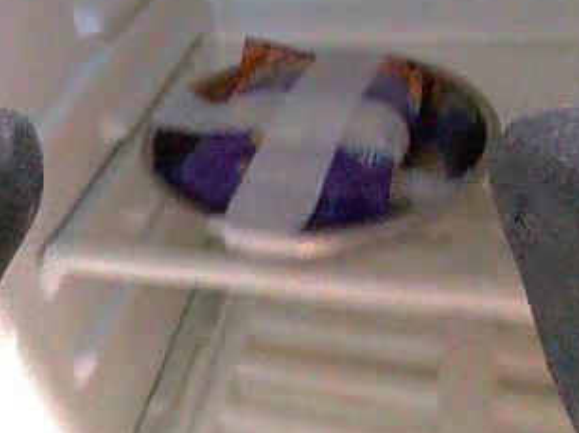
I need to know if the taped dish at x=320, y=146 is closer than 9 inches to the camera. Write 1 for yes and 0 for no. 0
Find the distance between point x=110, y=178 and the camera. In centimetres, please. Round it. approximately 37 centimetres
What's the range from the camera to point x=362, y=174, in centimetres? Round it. approximately 32 centimetres
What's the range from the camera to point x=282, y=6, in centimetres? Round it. approximately 49 centimetres
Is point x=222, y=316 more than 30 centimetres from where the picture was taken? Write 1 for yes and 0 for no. 1
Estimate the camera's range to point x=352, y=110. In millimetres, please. approximately 350 millimetres
